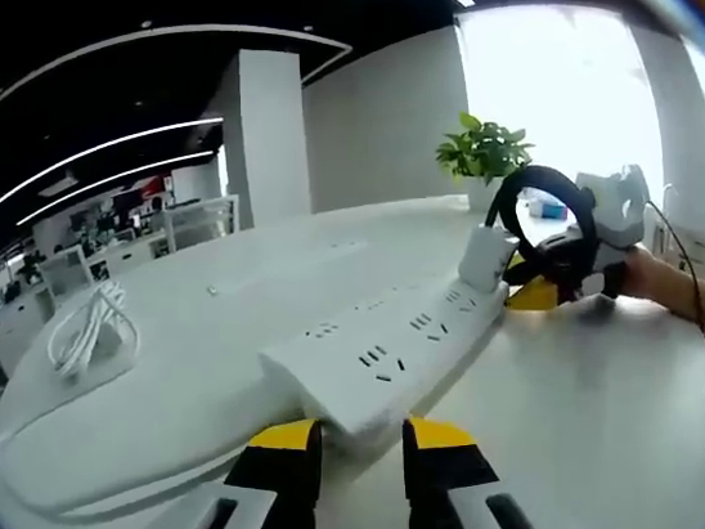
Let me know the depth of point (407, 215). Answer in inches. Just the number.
28.0
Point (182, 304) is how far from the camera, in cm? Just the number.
26.9
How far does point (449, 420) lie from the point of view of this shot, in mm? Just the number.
116
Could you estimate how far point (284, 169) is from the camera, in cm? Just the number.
238.3
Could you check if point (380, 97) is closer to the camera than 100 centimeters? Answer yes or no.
No
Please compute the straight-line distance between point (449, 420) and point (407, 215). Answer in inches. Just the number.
25.2
